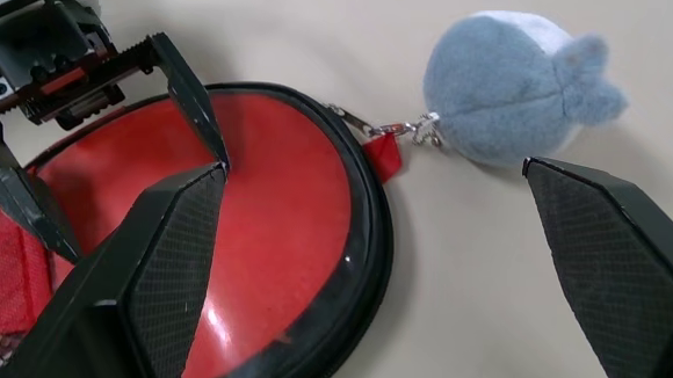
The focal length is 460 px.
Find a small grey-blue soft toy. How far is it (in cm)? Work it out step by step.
Position in the image: (513, 86)
Opposite edges: (437, 112), (607, 50)
Size in pixels = √((607 - 437)² + (112 - 50)²) = 181 px
Physical size ≈ 7.1 cm
Distance = focal length · physical size / size in pixels = 460 · 7.1 / 181 = 18.0 cm
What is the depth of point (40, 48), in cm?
17.2
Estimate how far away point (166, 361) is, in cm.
6.8
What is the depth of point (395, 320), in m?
0.193
